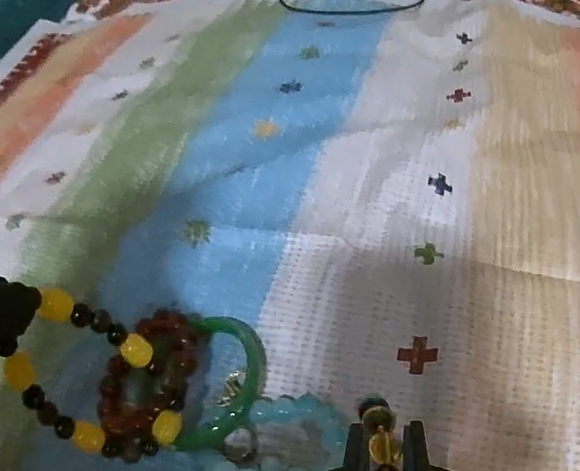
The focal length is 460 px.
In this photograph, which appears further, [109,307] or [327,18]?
[327,18]

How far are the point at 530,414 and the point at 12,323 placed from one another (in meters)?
0.21

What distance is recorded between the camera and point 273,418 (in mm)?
199

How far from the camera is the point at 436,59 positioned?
381 mm

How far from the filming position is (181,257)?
0.906 ft

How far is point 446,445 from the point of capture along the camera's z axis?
17.2cm

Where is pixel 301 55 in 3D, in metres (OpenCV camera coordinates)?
(0.003, -0.174, 0.418)

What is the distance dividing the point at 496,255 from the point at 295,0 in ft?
1.46

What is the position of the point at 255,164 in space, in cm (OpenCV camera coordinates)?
(-2.5, -5.0, 31.9)

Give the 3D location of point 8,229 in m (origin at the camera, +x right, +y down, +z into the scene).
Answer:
(-0.243, -0.019, 0.341)

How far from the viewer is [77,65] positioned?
21.45 inches

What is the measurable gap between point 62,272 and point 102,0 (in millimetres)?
643

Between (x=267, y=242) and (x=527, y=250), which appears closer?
(x=527, y=250)

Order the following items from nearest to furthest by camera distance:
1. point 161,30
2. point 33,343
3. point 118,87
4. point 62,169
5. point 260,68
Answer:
point 33,343
point 62,169
point 260,68
point 118,87
point 161,30

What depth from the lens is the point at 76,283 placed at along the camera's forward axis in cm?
28.4

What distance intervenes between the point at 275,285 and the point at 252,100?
195 millimetres

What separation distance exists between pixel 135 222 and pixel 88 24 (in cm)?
56.0

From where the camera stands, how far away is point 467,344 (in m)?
0.20

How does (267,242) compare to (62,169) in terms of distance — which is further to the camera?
(62,169)

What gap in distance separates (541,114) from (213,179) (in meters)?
0.25

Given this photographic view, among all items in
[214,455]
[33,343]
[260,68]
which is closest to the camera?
[214,455]

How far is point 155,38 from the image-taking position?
525 mm

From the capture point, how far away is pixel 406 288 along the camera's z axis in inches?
8.98
